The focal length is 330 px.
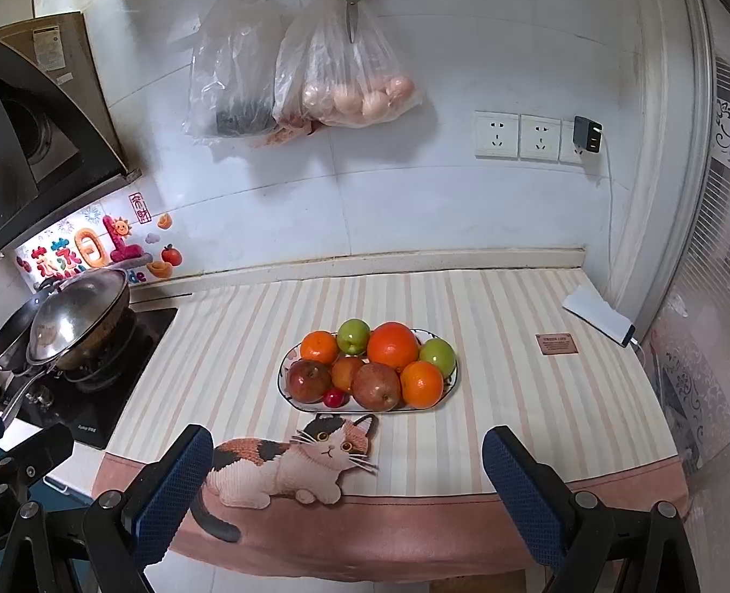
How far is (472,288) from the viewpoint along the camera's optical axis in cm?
66.3

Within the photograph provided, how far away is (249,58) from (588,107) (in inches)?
23.45

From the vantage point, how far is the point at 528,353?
0.514 meters

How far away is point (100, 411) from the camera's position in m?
0.501

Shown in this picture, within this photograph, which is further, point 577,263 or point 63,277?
point 63,277

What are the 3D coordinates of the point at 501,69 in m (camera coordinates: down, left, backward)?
(-0.404, -0.242, -0.450)

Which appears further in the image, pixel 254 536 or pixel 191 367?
pixel 191 367

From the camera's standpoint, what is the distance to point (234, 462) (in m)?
0.418

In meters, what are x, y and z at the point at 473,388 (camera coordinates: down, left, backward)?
(0.136, -0.167, -0.478)

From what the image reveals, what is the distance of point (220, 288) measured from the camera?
0.781 meters

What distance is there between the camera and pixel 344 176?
613 mm

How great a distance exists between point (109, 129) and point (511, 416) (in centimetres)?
92.5

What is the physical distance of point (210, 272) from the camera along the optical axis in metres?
0.767

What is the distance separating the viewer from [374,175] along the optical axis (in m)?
0.610

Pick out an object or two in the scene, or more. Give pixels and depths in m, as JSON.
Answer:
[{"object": "oval plate", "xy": [289, 396], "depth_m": 0.472}]

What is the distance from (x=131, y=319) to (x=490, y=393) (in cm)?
75.1

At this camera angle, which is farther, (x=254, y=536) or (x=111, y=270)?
(x=111, y=270)

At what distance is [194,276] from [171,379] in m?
0.305
